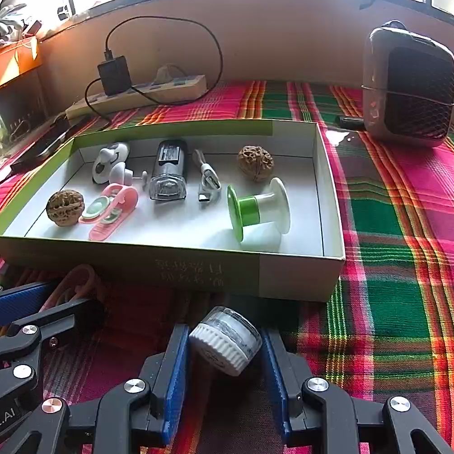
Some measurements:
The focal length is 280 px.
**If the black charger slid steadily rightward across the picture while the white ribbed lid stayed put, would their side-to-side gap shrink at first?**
yes

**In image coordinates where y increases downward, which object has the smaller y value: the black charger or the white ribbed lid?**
the black charger

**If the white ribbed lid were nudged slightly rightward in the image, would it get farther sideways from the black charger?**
yes

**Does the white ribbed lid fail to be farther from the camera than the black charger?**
yes

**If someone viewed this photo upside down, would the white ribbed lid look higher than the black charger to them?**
yes

